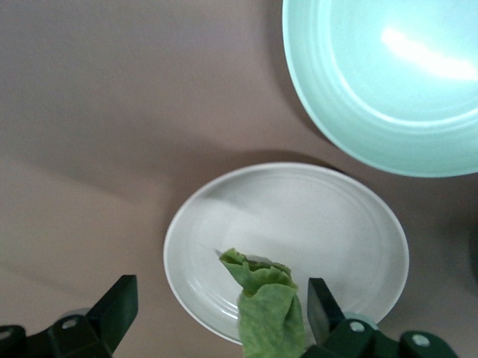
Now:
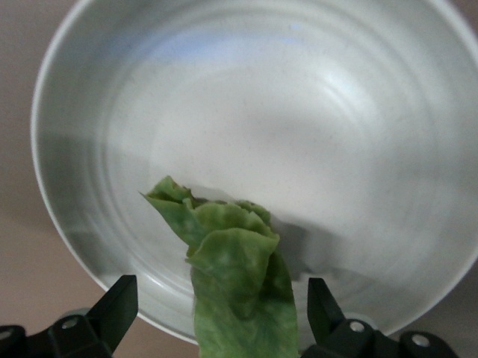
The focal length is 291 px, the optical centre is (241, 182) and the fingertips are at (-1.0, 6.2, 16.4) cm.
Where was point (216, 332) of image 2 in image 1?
[254, 337]
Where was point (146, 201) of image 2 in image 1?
[219, 261]
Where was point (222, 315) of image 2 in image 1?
[258, 327]
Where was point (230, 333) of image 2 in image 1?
[264, 337]
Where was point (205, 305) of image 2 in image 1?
[246, 321]
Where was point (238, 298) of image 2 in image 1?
[273, 319]
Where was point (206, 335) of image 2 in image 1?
[247, 339]
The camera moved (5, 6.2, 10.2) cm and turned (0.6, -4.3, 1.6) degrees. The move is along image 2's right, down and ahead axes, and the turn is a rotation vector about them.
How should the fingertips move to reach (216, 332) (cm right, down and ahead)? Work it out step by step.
Match in image 1: (254, 337)
Lens distortion: small
Without the rotation = (254, 337) rotated by (-0.6, 4.3, -1.6) degrees = (281, 341)
Shift in x = 281 - 216 = 65 px
Pixels from centre = 281 - 241 = 40 px
Depth = (focal length * move right - pixels from centre * move ahead) / shift = (291 * 5 - 40 * 10.2) / 65 = (1455 - 408) / 65 = 1047 / 65 = 16.1 cm
Right of the camera = (x - centre x) * depth / focal length = (216 - 241) * 16.1 / 291 = -1.4 cm
Down from the camera = (y - centre y) * depth / focal length = (332 - 182) * 16.1 / 291 = 8.3 cm
From the fingertips = (right, down, depth) - fingertips = (-1.4, 8.3, 16.1) - (-1.0, 6.2, 16.4) = (-0.4, 2.1, -0.3) cm
Would closing now pinch that exact spot? no
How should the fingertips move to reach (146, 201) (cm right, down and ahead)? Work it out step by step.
Match in image 1: (219, 261)
Lens distortion: small
Without the rotation = (219, 261) rotated by (-0.6, 4.3, -1.6) degrees = (243, 264)
Shift in x = 243 - 146 = 97 px
Pixels from centre = 243 - 241 = 2 px
Depth = (focal length * move right - pixels from centre * move ahead) / shift = (291 * 5 - 2 * 10.2) / 97 = (1455 - 20.4) / 97 = 1434.6 / 97 = 14.8 cm
Right of the camera = (x - centre x) * depth / focal length = (146 - 241) * 14.8 / 291 = -4.8 cm
Down from the camera = (y - centre y) * depth / focal length = (201 - 182) * 14.8 / 291 = 1.0 cm
From the fingertips = (right, down, depth) - fingertips = (-4.8, 1.0, 14.8) - (-1.0, 6.2, 16.4) = (-3.8, -5.2, -1.6) cm
Would closing now pinch that exact spot? no
